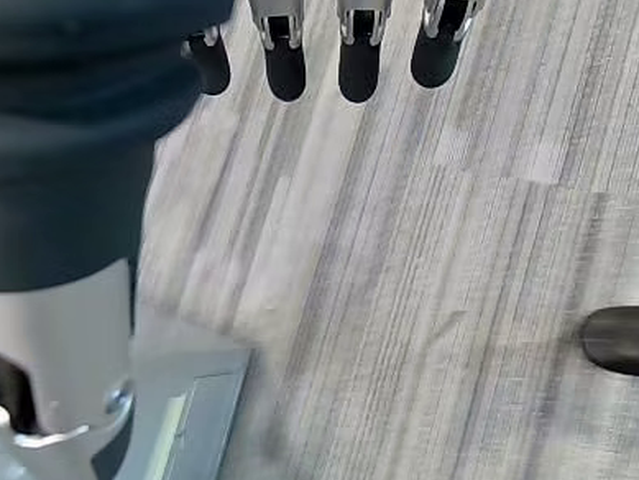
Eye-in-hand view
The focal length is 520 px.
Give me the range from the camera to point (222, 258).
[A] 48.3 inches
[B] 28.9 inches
B
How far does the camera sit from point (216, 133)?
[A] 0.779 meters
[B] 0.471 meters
A
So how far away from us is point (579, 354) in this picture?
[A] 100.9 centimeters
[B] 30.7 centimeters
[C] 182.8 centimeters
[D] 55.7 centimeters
D
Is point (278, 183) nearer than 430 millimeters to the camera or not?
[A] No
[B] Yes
A
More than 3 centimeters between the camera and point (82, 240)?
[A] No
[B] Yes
B
